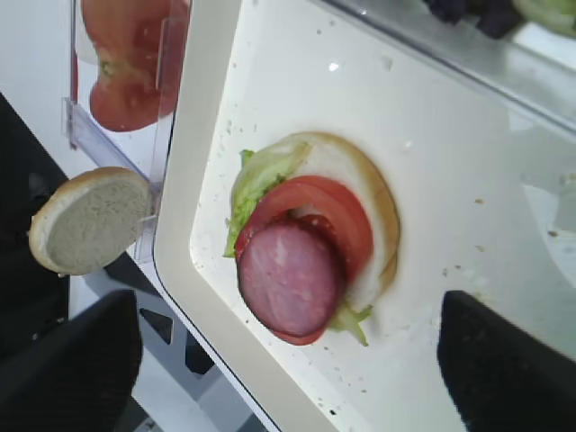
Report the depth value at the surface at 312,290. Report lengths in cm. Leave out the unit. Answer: 19.3
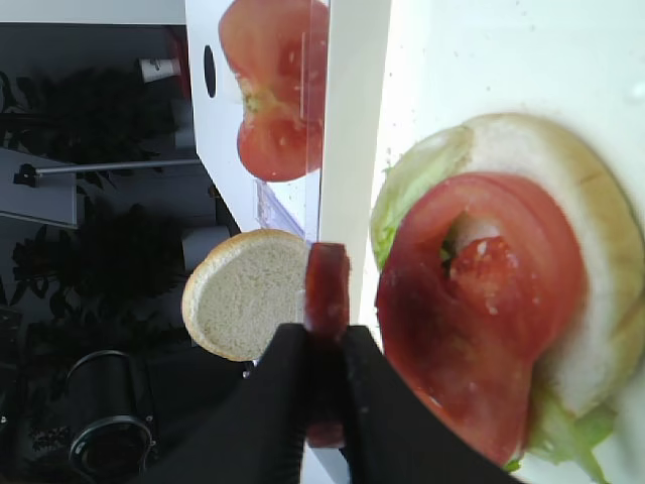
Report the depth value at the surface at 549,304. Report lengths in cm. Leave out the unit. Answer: 11.5
